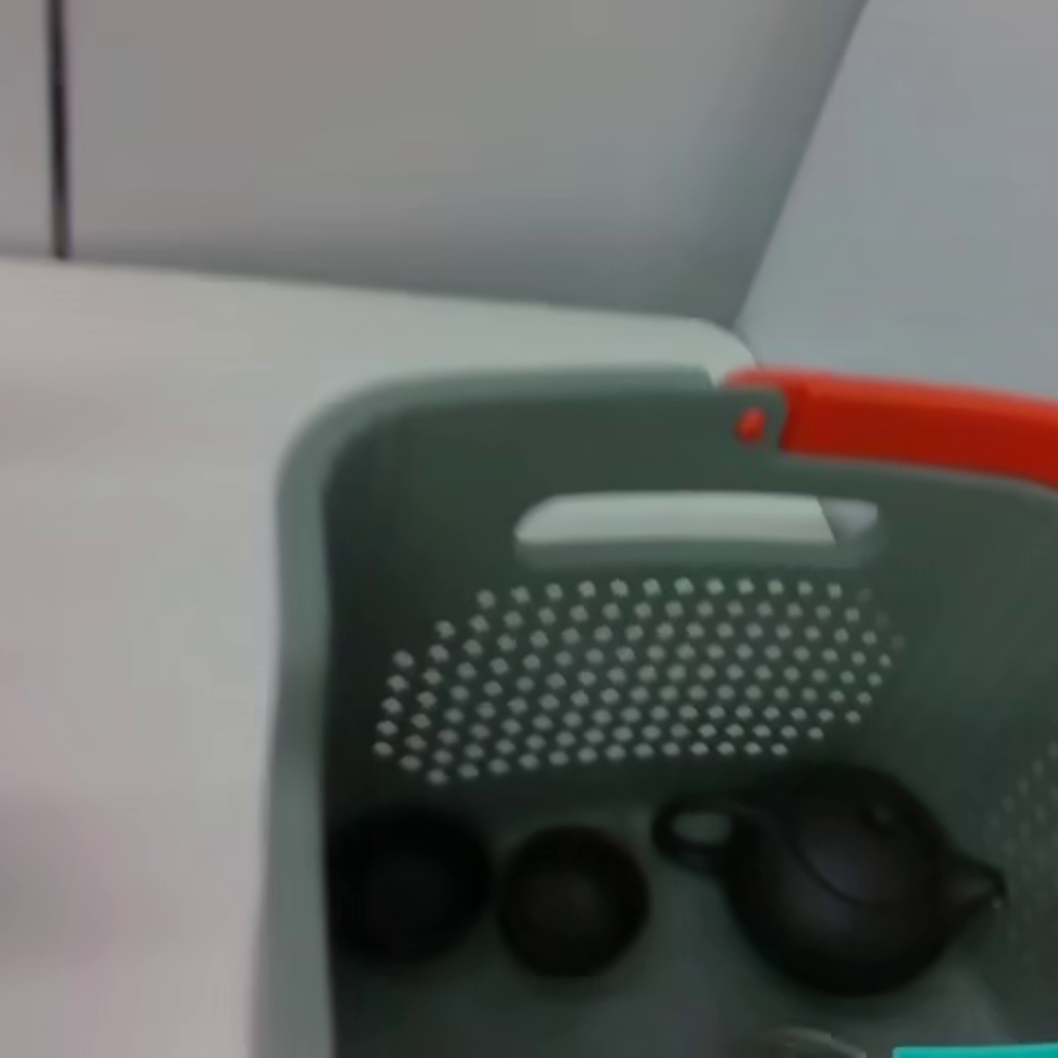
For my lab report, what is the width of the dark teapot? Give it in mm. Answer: 76
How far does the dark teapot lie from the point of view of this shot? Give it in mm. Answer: 418
